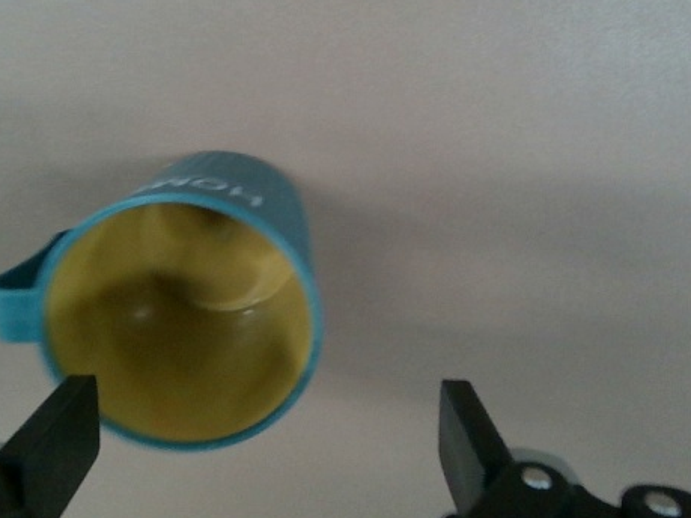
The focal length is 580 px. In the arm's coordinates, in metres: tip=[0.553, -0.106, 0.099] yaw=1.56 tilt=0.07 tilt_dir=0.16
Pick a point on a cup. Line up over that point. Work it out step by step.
Cup: at (181, 327)
Where the gripper would land: (283, 270)
Error right in the image ≈ -0.043 m
Error up in the image ≈ -0.017 m
Image right, in the arm's axes = (cos(yaw), sin(yaw)) = (cos(1.56), sin(1.56)) = (0.011, 1.000)
Image up, in the arm's axes = (-sin(yaw), cos(yaw)) = (-1.000, 0.011)
Move = error right × image right + error up × image up = -0.043 × (0.011, 1.000) + (-0.017) × (-1.000, 0.011) = (0.017, -0.043) m
Target = tip + move = (0.553, -0.106) + (0.017, -0.043) = (0.570, -0.149) m
Distance to move = √(0.017² + (-0.043)²) = 0.046 m
Lined up already (within 0.02 m)? 0.046 ≥ 0.02, so no
